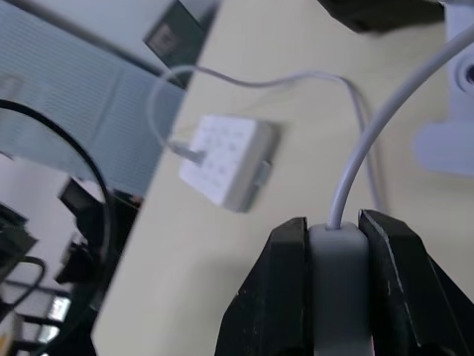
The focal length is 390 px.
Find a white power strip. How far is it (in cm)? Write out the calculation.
Location: (226, 164)
Endpoints: (212, 201), (245, 118)
Span in the image = sqrt((245 - 212)^2 + (201 - 118)^2) = 89 px
Actual span ≈ 8.2 cm
Depth = focal length * actual span / span in the image = 390 * 8.2 / 89 = 35.9 cm
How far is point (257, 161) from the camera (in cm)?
34.5
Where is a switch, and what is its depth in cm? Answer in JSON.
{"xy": [337, 281], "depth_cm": 8.2}
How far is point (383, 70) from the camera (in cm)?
27.1
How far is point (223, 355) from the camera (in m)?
0.063
